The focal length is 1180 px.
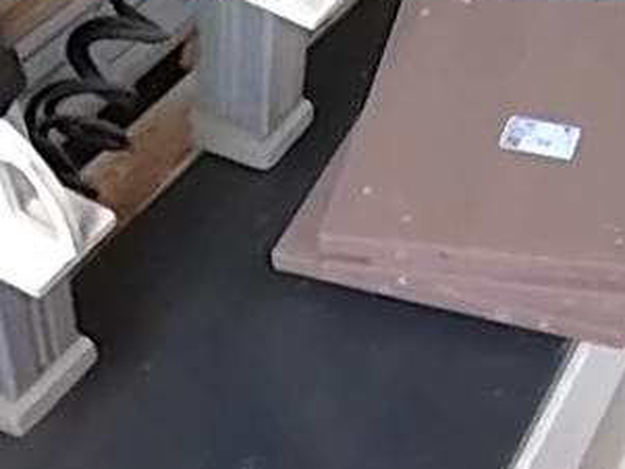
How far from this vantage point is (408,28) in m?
1.086

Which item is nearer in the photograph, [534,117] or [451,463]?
[451,463]

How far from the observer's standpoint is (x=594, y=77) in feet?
3.273

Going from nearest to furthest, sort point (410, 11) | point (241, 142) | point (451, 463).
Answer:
point (451, 463) → point (241, 142) → point (410, 11)

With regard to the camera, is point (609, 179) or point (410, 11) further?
point (410, 11)

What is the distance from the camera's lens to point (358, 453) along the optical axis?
83.8 centimetres

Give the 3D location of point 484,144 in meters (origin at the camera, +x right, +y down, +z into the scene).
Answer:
(0.141, -0.074, 0.957)

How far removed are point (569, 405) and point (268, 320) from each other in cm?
23.7

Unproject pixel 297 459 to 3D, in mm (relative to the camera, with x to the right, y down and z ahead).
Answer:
(-7, 154, 838)

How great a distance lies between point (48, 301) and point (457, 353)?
29.8 centimetres

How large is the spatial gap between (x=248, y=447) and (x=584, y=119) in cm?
37.7

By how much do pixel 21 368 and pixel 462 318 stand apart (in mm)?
322

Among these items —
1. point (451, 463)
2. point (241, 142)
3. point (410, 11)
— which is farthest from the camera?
point (410, 11)

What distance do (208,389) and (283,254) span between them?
0.447 feet

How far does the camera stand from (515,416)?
85.7 centimetres

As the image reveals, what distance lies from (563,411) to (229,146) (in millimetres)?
339

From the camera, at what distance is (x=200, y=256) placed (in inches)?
37.70

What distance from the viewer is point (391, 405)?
861mm

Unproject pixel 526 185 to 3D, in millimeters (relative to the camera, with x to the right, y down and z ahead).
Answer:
(169, -38, 922)

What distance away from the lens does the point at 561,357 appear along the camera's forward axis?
89.6 cm

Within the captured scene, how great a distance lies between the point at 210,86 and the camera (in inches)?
36.84

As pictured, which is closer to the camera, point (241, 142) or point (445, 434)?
point (445, 434)

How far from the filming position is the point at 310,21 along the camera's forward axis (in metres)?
0.841
